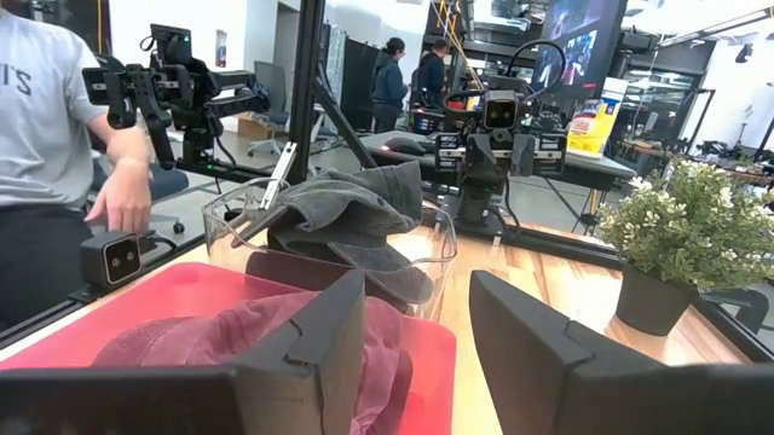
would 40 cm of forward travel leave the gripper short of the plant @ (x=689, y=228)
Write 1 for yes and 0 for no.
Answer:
0
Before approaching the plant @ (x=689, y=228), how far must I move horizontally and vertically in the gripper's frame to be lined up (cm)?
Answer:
32.3 right / 10.2 down
